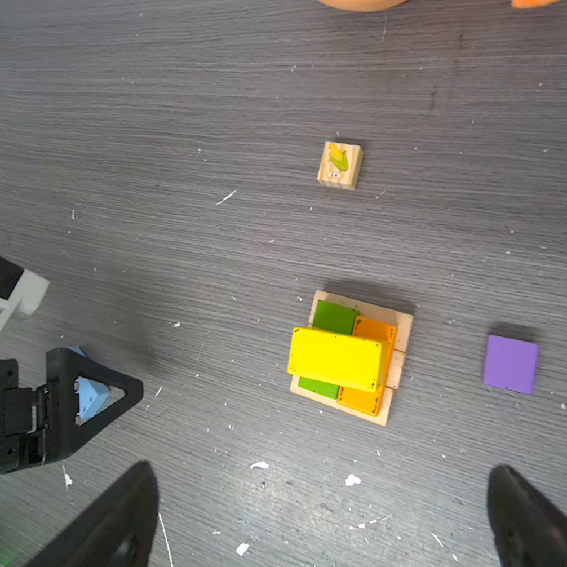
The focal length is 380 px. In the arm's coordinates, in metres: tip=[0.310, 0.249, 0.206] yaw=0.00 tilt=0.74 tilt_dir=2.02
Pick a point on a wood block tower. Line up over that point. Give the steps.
Wood block tower: at (348, 358)
Going straight down, the gripper lands at: (416, 390)
Error right in the picture ≈ -0.033 m
Error up in the picture ≈ 0.023 m
Picture right, in the arm's axes = (cos(yaw), sin(yaw)) = (cos(0.00), sin(0.00)) = (1.000, 0.000)
Picture up, in the arm's axes = (-sin(yaw), cos(yaw)) = (0.000, 1.000)
Move = error right × picture right + error up × picture up = -0.033 × (1.000, 0.000) + 0.023 × (0.000, 1.000) = (-0.033, 0.023) m
Goal = tip + move = (0.310, 0.249) + (-0.033, 0.023) = (0.277, 0.272) m
Distance to move = √((-0.033)² + 0.023²) = 0.040 m
Lined up before the move (within 0.02 m)? 0.040 ≥ 0.02, so no
